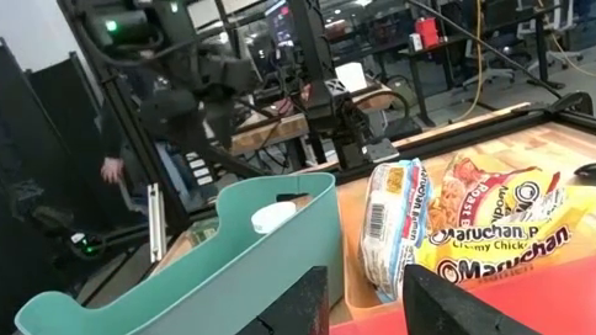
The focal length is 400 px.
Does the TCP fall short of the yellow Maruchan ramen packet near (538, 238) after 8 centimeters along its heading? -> yes
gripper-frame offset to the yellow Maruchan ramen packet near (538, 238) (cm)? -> right 12.2 centimeters, then down 4.6 centimeters, then forward 14.6 centimeters
